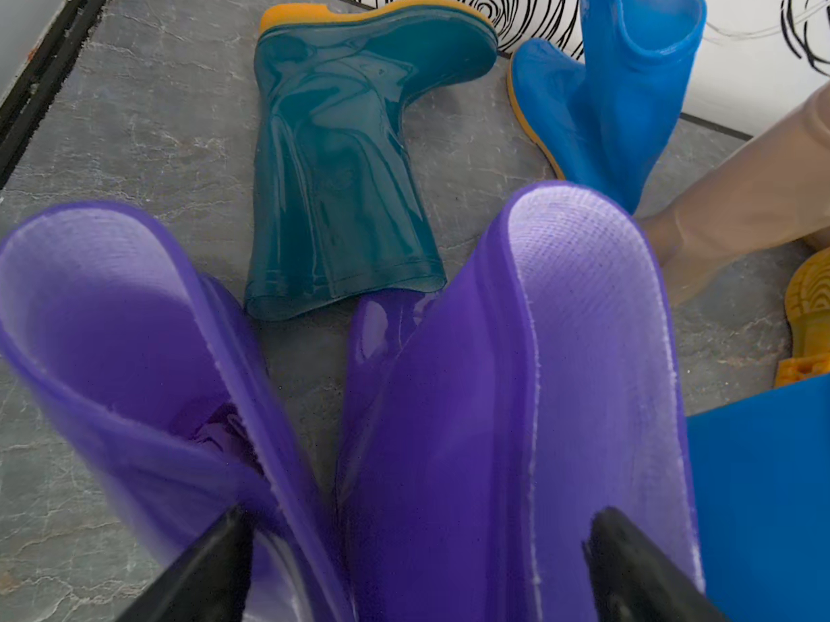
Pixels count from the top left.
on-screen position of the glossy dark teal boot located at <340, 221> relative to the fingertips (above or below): Above.
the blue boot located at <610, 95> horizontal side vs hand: Right.
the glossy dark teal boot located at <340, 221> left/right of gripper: Left.
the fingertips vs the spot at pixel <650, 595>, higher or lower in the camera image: Higher.
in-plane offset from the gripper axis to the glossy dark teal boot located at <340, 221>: Left by 2.6 in, down by 1.7 in.
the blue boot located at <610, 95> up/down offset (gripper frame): Up by 1.8 in.
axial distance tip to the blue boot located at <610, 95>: 10.4 in.
